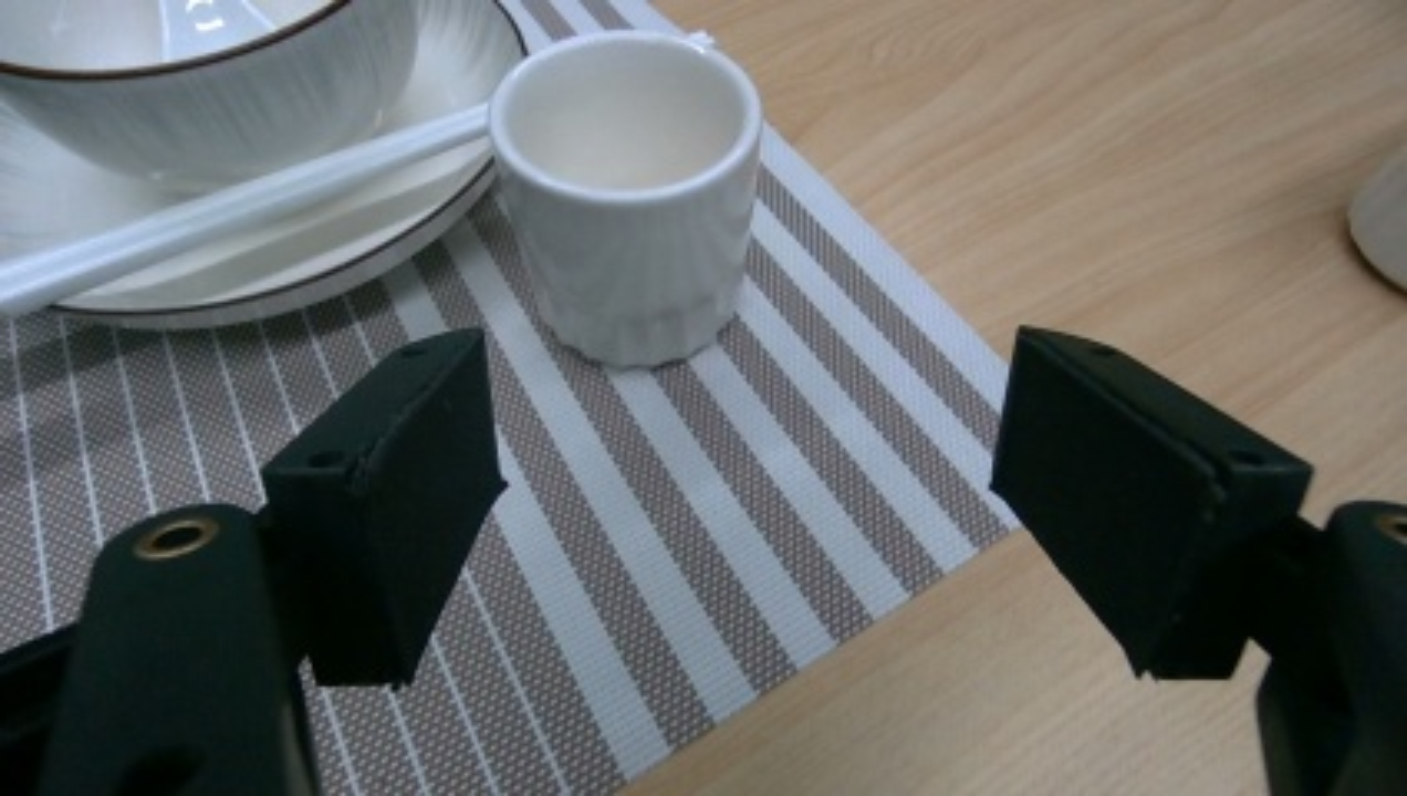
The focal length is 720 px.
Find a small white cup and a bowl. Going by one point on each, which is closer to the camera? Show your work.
Small white cup: pixel (628, 107), depth: about 19.9 cm
Bowl: pixel (197, 91), depth: about 16.9 cm
Comparison: 16.9 < 19.9
Closer to the camera: bowl
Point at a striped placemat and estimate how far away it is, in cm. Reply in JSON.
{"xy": [744, 495], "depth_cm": 19.2}
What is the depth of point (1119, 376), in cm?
8.9
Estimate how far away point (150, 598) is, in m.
0.061
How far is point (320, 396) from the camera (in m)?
0.206
